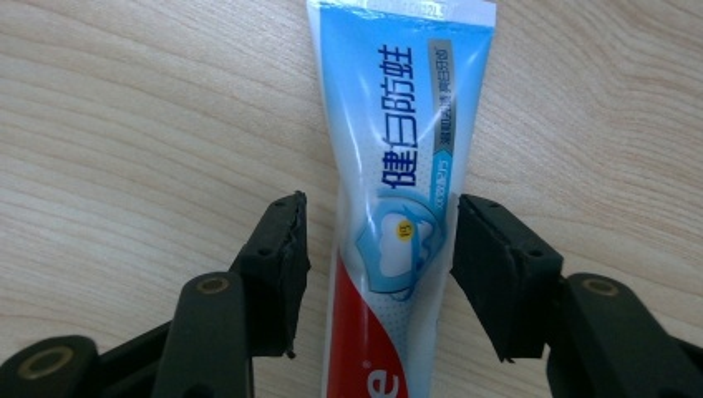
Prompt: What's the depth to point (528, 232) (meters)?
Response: 0.076 meters

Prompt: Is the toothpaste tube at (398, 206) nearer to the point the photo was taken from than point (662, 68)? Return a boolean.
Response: true

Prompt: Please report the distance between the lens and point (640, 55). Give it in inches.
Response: 4.8 inches

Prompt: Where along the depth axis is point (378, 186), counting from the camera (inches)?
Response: 3.3 inches

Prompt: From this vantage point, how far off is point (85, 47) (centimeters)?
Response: 11.8 centimeters

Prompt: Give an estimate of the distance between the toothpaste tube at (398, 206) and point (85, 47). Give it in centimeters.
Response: 11.6 centimeters

